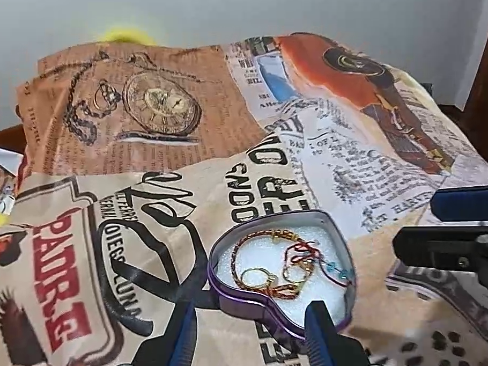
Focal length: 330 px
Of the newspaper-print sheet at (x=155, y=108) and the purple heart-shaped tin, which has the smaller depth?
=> the purple heart-shaped tin
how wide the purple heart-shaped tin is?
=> 9.6 cm
